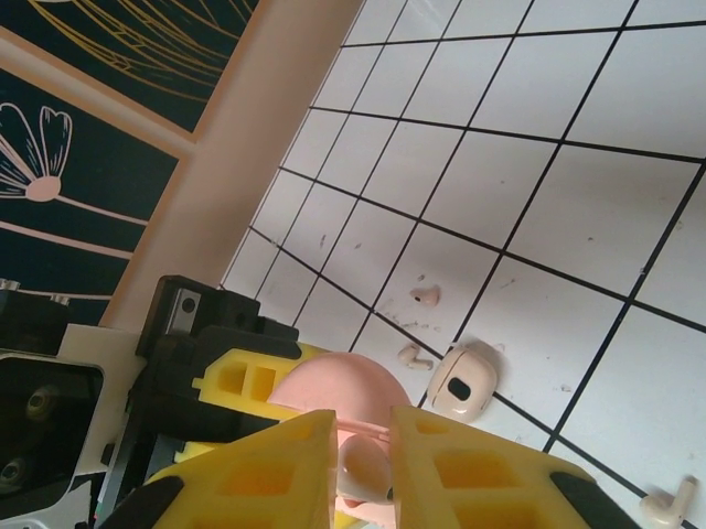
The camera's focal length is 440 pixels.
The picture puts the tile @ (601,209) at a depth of 0.31 m.
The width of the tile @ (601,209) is 0.09 m.
